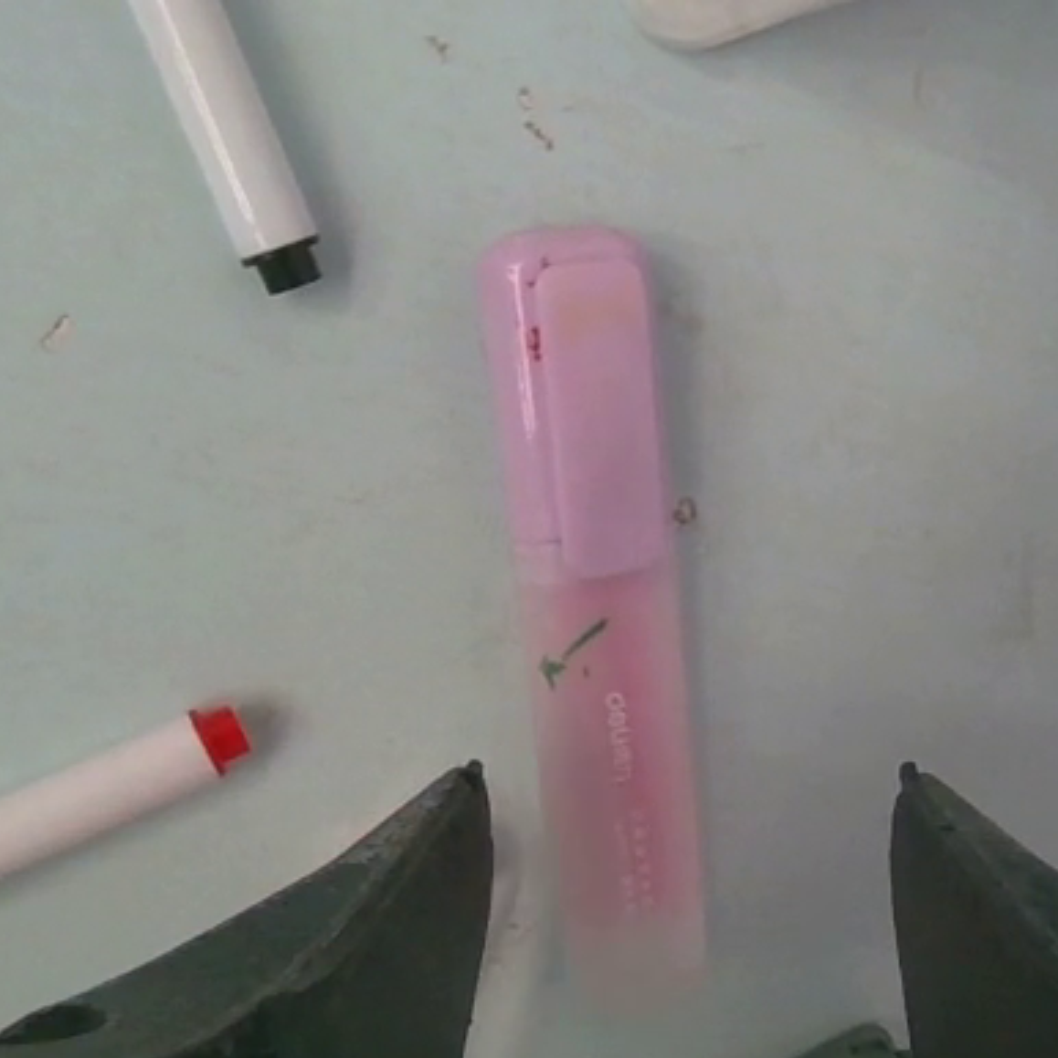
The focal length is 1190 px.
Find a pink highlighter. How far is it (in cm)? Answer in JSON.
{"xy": [566, 289], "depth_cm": 14.7}
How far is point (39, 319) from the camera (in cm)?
13.8
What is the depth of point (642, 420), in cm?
15.6
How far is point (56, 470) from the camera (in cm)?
14.2
